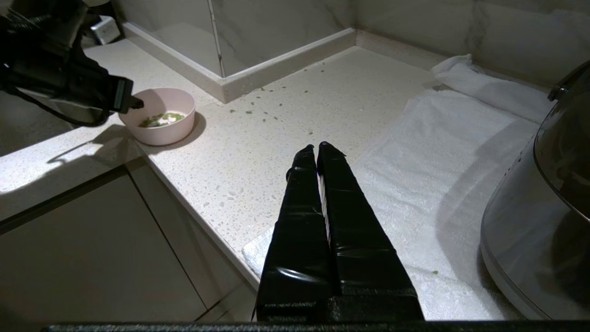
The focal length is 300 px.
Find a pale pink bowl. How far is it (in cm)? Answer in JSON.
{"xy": [158, 131], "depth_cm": 46.1}
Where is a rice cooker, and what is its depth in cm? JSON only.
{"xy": [544, 221], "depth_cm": 22.9}
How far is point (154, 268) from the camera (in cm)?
71.9
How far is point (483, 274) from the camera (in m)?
0.317
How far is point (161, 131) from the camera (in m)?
0.462
